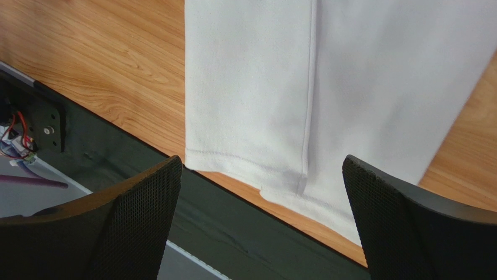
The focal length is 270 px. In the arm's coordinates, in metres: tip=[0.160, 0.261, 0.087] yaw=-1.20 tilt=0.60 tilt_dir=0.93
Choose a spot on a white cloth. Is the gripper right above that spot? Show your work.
White cloth: pixel (336, 63)
Spot straight below the gripper: (299, 114)
Gap right in the picture ~ 0.027 m
Gap up in the picture ~ 0.042 m
Picture right, in the arm's axes = (cos(yaw), sin(yaw)) = (cos(-1.20), sin(-1.20)) = (0.362, -0.932)
Picture up, in the arm's axes = (-sin(yaw), cos(yaw)) = (0.932, 0.362)
Move = gap right * picture right + gap up * picture up = 0.027 * (0.362, -0.932) + 0.042 * (0.932, 0.362) = (0.049, -0.010) m
Target = tip + move = (0.160, 0.261) + (0.049, -0.010) = (0.209, 0.251) m
Length of the move = sqrt(0.049**2 + (-0.010)**2) = 0.050 m
Lined up (within 0.02 m)? 0.050 >= 0.02, so no
